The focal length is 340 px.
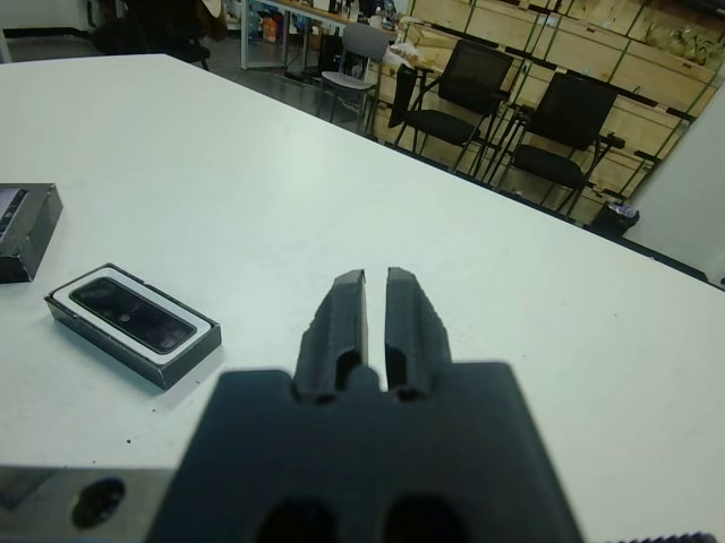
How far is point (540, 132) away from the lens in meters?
2.169

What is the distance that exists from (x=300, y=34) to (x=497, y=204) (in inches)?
159.22

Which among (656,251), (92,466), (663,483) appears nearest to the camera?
(92,466)

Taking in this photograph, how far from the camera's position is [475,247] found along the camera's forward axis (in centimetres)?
44.9

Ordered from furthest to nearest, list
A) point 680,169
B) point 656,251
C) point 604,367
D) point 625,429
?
point 656,251 > point 680,169 > point 604,367 > point 625,429

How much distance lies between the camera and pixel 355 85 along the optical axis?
2.243 meters

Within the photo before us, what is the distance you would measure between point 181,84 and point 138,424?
2.300ft

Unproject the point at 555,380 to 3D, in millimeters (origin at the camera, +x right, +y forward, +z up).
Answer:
(164, 304, -82)

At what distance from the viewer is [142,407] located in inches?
8.02

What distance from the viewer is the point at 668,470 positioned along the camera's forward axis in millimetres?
262

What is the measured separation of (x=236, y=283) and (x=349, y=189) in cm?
24.8

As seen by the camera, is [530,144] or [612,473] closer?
[612,473]

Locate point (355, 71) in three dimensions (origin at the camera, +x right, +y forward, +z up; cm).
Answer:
(-15.2, 271.5, 177.2)

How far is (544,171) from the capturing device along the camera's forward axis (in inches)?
78.46

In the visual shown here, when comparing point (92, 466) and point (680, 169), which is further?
point (680, 169)

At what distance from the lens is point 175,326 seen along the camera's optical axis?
8.92 inches

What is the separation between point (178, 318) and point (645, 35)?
2.734 m

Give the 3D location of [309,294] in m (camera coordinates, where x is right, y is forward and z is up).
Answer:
(-0.059, 0.310, -0.004)

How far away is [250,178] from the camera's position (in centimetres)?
44.5

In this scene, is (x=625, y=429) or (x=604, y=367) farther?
(x=604, y=367)

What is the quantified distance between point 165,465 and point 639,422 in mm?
364

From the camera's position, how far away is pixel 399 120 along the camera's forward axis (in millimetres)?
2202

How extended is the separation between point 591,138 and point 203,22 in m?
2.378
